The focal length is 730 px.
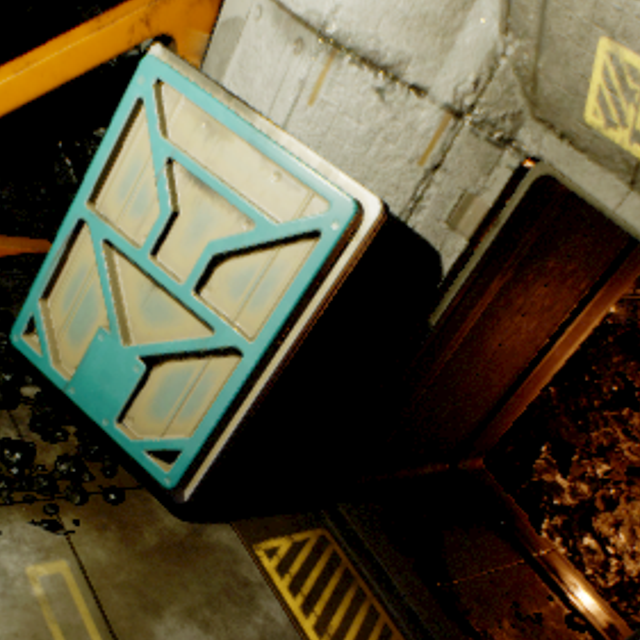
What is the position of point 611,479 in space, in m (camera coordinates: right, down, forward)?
(2.66, 1.52, 6.93)

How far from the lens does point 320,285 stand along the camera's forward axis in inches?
152

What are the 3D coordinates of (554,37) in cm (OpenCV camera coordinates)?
(95, -112, 350)

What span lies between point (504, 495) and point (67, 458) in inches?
138

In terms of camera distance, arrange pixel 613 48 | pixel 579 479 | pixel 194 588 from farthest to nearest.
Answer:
pixel 579 479 → pixel 194 588 → pixel 613 48

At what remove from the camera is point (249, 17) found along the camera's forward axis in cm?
439

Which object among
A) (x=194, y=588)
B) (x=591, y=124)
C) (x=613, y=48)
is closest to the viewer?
(x=613, y=48)

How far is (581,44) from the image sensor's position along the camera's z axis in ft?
11.1

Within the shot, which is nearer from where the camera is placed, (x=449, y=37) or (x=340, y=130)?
(x=449, y=37)

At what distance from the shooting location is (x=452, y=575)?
4.83m

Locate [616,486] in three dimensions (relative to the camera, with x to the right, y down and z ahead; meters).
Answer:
(2.66, 1.55, 6.80)

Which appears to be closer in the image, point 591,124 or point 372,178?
point 591,124

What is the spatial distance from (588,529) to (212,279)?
3.85 m

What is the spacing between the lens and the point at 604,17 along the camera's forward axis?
3220 millimetres

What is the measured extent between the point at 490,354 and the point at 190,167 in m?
2.34

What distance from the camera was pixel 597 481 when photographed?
6.69m

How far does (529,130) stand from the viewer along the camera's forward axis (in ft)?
12.8

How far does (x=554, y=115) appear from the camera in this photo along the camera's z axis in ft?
12.2

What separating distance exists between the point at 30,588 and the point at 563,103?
335 cm

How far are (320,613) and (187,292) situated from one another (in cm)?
198

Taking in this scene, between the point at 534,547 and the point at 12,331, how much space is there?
4.03 meters

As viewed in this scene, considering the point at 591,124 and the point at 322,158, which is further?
the point at 322,158

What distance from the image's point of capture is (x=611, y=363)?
377 inches
